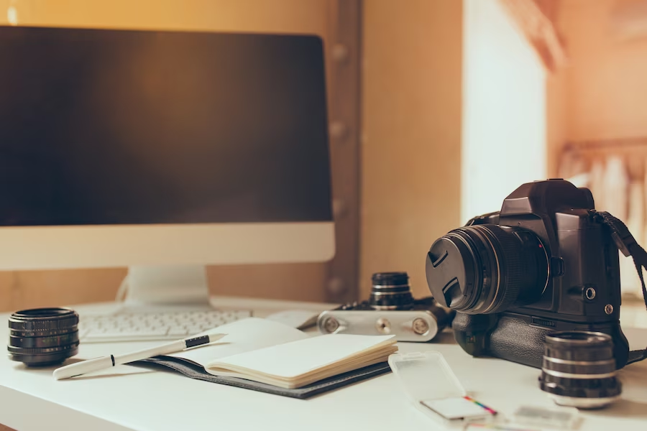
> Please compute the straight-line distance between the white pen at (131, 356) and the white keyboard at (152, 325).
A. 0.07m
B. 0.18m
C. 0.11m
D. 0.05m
B
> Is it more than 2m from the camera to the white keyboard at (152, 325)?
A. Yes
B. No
B
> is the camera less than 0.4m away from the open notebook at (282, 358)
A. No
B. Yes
A
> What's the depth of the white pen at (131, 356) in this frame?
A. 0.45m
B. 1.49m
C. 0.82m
C
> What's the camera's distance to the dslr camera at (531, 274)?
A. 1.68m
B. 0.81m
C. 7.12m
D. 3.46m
B
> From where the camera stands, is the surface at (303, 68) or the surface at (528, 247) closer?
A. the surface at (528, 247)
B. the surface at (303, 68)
A
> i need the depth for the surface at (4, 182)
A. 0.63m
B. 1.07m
B
